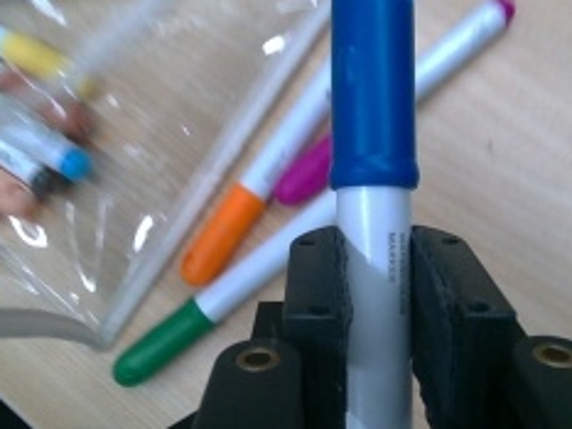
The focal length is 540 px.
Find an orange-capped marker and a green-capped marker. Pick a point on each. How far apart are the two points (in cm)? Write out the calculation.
Orange-capped marker: pixel (231, 226), depth ≈ 22.8 cm
Green-capped marker: pixel (163, 349), depth ≈ 22.0 cm
Offset in the image plane ≈ 5.8 cm
Depth offset = 22.8 - 22.0 = 0.8 cm
Distance = √(offset in the image plane² + depth offset²) = √(5.8² + 0.8²) = 5.9 cm
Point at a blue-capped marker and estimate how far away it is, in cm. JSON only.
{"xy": [374, 123], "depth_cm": 10.4}
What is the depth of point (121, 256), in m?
0.24
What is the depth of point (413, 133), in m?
0.11
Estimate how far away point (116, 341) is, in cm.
23.5
